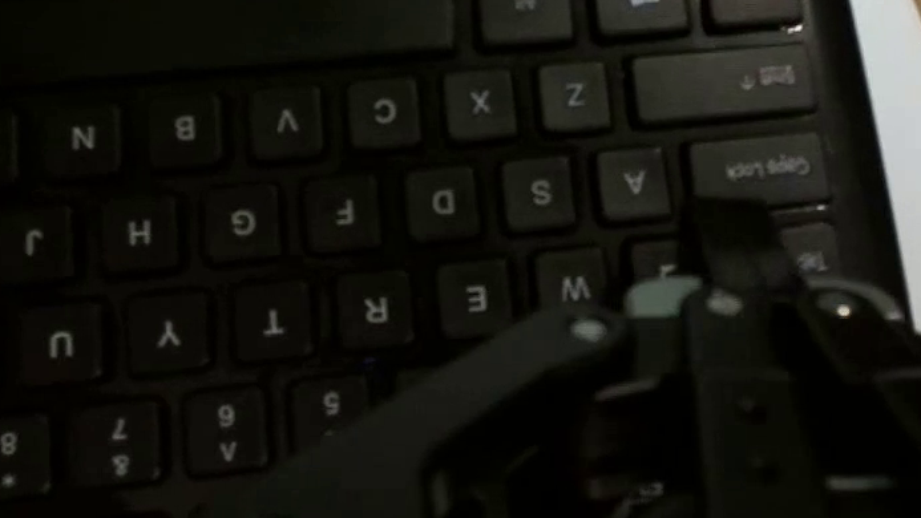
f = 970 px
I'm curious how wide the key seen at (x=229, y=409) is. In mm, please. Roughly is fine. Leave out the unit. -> 14
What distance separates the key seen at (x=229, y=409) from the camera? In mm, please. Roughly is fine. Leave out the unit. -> 179
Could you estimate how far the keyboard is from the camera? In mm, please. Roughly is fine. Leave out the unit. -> 187
